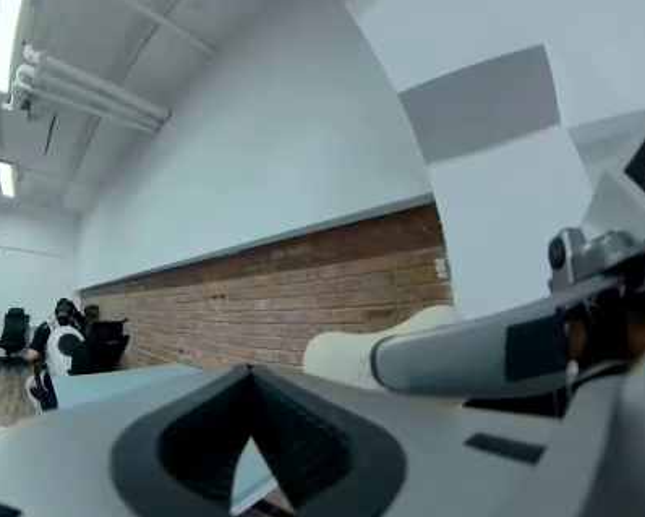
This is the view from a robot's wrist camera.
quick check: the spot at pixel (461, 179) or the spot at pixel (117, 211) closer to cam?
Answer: The spot at pixel (461, 179).
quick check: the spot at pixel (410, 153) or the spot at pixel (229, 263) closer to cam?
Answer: The spot at pixel (410, 153).
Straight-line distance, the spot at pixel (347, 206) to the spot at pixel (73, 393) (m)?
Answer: 1.365 m.
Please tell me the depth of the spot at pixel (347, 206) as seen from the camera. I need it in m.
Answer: 0.833 m.
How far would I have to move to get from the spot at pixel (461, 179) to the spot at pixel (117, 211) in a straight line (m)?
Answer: 2.962 m.
